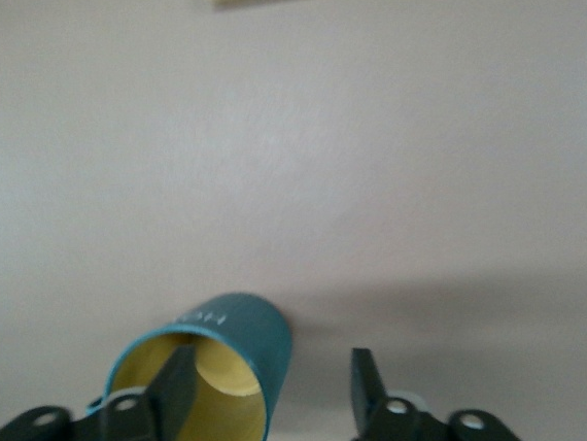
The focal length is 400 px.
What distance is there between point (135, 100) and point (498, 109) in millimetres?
254

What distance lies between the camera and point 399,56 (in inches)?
10.45

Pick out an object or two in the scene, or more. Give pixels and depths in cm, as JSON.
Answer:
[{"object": "cup", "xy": [240, 334], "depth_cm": 21.0}]

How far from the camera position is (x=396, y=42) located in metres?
0.266

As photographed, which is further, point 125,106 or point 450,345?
point 125,106

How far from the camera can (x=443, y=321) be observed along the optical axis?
10.36 inches

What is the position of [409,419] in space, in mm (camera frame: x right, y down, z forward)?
(32, 54, 107)

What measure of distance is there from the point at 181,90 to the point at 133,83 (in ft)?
0.125

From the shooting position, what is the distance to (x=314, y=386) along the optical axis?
0.277 meters

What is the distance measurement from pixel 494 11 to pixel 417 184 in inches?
4.85

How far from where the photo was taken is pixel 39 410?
0.108 m

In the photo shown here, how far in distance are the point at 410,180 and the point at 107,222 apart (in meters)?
0.221

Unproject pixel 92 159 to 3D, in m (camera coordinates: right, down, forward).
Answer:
(-0.151, -0.046, 0.300)

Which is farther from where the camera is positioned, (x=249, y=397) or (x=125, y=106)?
(x=125, y=106)

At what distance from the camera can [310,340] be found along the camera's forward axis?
0.277 metres

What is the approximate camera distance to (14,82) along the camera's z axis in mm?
309

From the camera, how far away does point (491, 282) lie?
0.258 m
